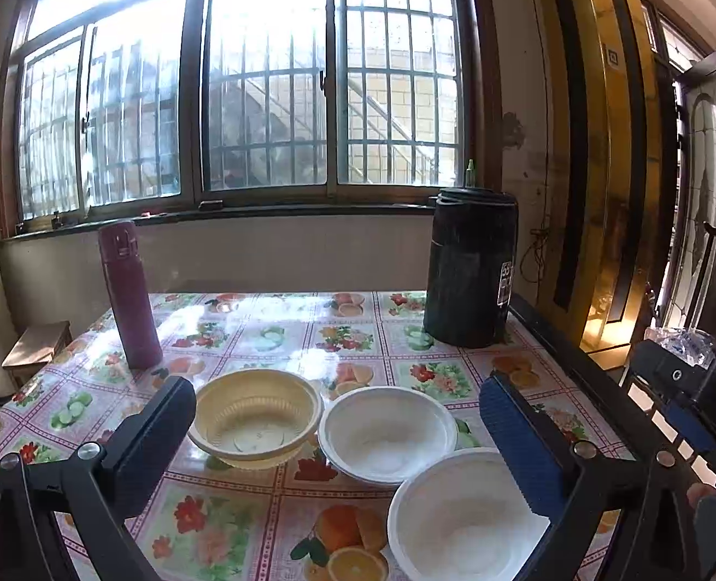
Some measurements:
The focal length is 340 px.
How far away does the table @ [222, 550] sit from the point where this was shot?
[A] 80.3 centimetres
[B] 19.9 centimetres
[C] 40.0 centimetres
[B]
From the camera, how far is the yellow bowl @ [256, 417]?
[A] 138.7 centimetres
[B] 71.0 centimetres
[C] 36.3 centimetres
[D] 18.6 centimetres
[C]
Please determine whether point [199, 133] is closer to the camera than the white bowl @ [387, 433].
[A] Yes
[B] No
[B]
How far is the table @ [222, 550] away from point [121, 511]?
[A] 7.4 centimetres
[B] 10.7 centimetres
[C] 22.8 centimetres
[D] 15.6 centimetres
[C]
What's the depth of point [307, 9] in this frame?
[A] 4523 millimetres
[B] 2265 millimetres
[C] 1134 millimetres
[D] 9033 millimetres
[C]
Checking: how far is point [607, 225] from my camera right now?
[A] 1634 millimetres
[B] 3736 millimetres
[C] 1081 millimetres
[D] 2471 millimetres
[C]
